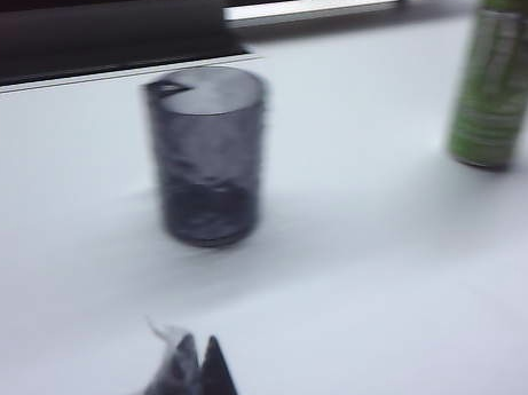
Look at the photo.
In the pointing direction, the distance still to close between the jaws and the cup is 202 mm.
